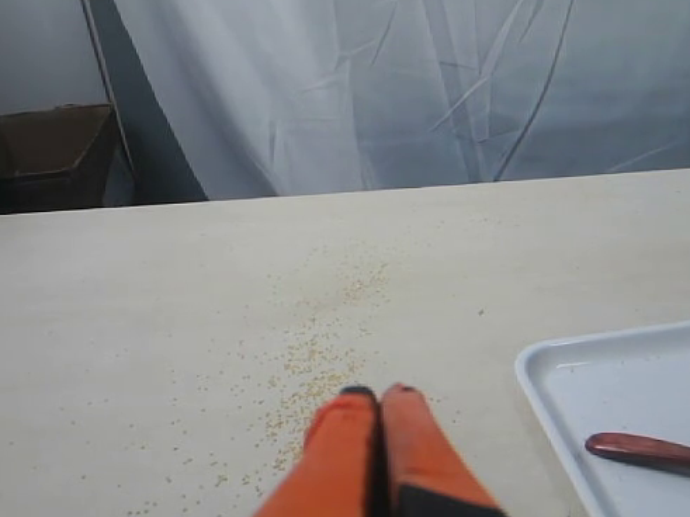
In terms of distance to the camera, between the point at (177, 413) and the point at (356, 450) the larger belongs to the point at (177, 413).
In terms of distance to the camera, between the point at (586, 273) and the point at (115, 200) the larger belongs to the point at (115, 200).
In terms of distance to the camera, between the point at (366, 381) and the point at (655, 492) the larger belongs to the point at (366, 381).
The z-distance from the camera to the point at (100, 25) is 919 millimeters.
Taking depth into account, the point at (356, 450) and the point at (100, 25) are 944 millimeters apart.
